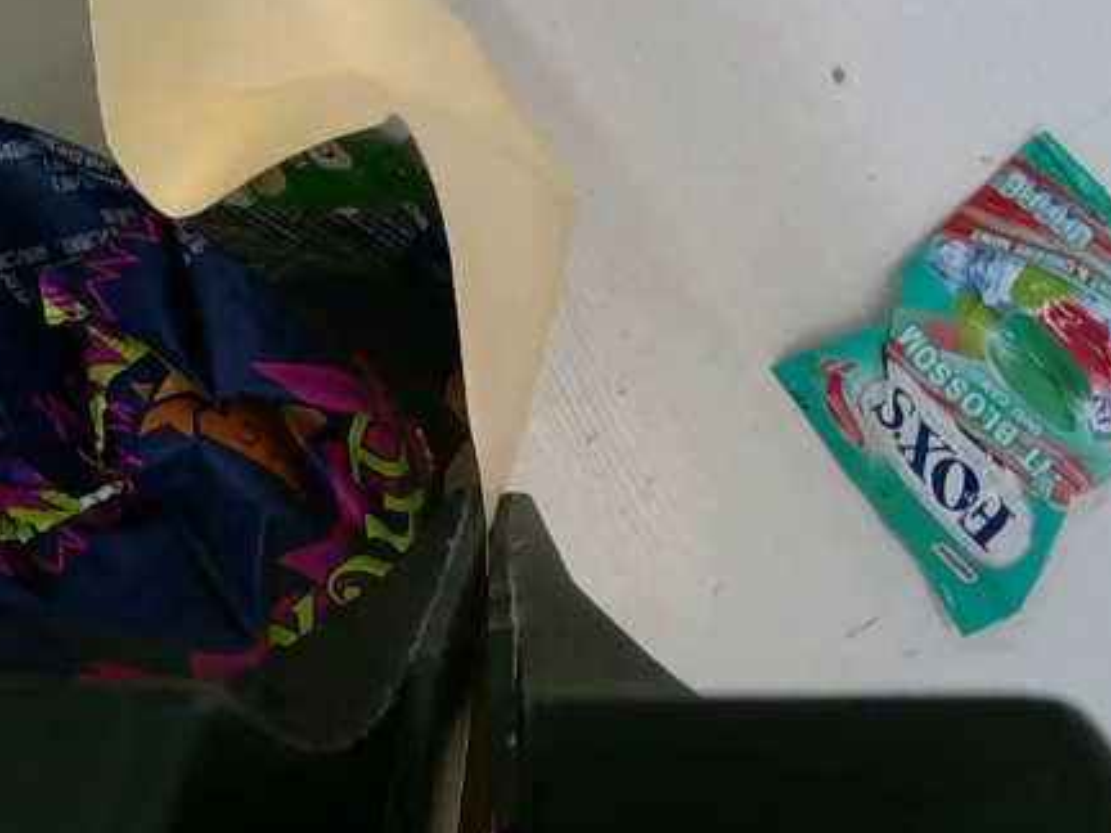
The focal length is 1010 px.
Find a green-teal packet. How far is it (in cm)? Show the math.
Location: (1037, 358)
Edge pixels: (905, 266), (1097, 481)
Apparent size = √((1097 − 905)² + (481 − 266)²) = 288 px
Actual size ≈ 11.7 cm
Distance = focal length × actual size / apparent size = 1010 × 11.7 / 288 = 41.0 cm
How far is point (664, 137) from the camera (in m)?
0.404
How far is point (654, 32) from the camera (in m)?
0.402
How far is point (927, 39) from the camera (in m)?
0.416
